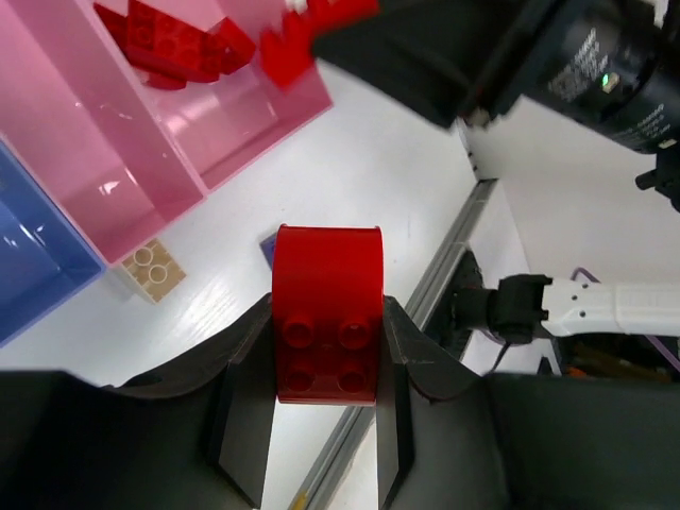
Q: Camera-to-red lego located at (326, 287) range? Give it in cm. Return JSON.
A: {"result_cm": 11.9}
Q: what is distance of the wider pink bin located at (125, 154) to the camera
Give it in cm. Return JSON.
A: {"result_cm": 28.3}
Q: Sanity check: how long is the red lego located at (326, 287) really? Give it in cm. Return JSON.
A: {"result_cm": 5.4}
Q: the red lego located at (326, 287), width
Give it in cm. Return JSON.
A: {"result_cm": 3.1}
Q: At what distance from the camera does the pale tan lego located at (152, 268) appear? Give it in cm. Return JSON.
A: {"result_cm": 28.9}
